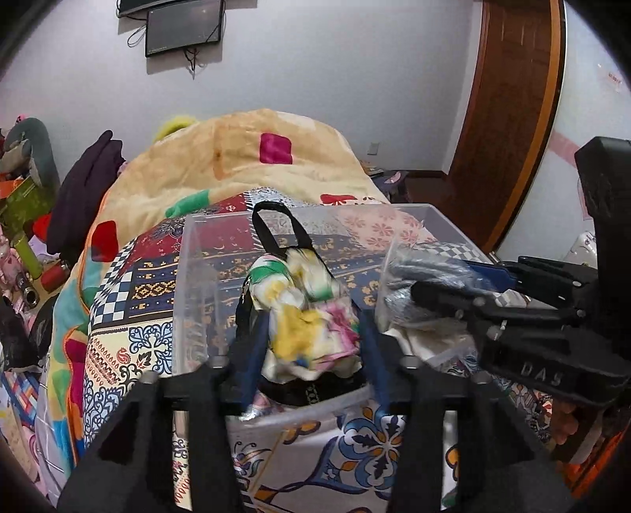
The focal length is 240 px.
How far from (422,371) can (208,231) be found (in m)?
0.178

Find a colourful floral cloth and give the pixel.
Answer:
(307,312)

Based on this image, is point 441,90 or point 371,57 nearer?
point 371,57

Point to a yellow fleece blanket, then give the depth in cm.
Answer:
[244, 157], 53.1 cm

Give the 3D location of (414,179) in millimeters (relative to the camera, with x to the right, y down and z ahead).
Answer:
(870, -664, 1943)

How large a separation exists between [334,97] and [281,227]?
4.742 ft

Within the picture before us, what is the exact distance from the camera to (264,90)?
1110mm

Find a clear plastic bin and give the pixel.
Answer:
(315, 214)

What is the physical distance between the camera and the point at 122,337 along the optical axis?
15.9 cm

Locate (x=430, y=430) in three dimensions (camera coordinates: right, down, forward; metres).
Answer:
(0.030, 0.046, 0.046)

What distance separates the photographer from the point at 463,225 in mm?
1509

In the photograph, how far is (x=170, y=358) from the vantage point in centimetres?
15.9

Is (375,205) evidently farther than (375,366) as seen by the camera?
Yes

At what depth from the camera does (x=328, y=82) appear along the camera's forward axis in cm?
118.9

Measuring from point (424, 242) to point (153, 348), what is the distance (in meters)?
0.306

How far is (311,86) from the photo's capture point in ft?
3.869

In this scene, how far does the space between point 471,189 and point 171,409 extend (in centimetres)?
225.8

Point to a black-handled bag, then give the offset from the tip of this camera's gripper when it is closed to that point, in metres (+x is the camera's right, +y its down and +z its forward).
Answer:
(276, 225), offset (-0.031, -0.058, 0.059)

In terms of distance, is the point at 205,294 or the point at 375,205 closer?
the point at 205,294

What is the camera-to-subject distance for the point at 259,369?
0.288ft

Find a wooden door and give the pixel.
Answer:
(508,118)

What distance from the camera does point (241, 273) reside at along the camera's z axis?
0.238 metres
